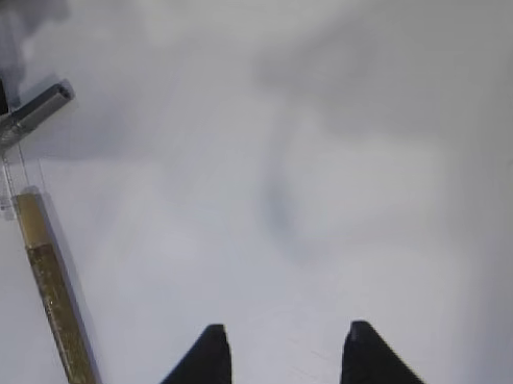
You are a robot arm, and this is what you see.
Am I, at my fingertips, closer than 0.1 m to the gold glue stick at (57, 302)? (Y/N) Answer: N
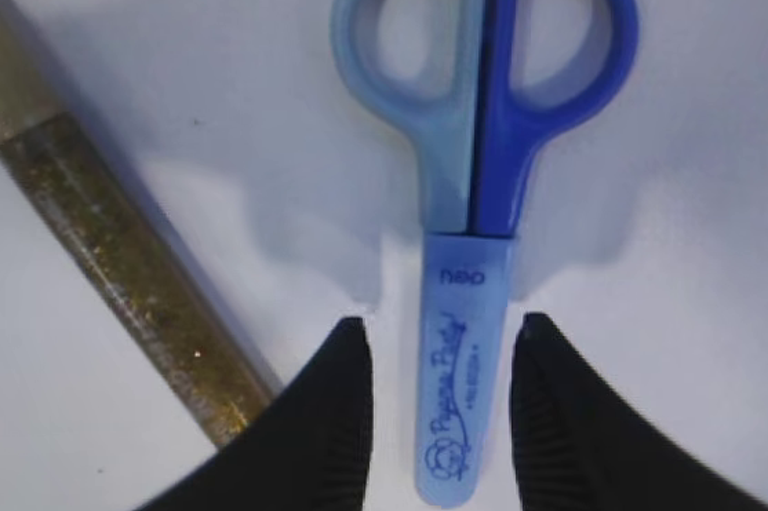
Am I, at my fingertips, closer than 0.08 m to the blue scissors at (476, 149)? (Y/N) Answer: Y
